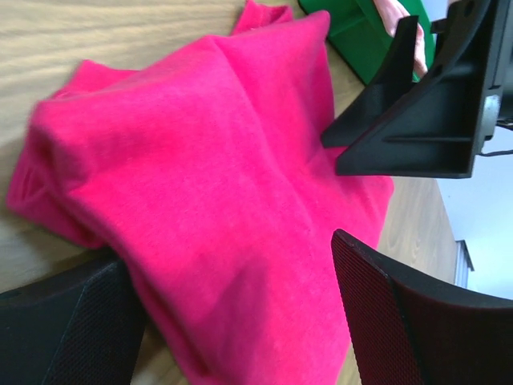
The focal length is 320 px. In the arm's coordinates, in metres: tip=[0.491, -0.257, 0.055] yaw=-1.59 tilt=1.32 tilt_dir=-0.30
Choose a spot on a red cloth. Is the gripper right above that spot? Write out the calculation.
Red cloth: at (187, 162)
Where the gripper would land: (235, 237)
Error right in the picture ≈ -0.032 m
Error up in the picture ≈ 0.029 m
Picture right, in the arm's axes = (cos(yaw), sin(yaw)) = (cos(-1.59), sin(-1.59)) = (-0.019, -1.000)
Picture up, in the arm's axes = (-sin(yaw), cos(yaw)) = (1.000, -0.019)
Move = error right * picture right + error up * picture up = -0.032 * (-0.019, -1.000) + 0.029 * (1.000, -0.019) = (0.030, 0.031) m
Goal = tip + move = (0.491, -0.257) + (0.030, 0.031) = (0.521, -0.226) m
Distance to move = sqrt(0.030^2 + 0.031^2) = 0.043 m
Lined up (within 0.02 m)? 0.043 >= 0.02, so no
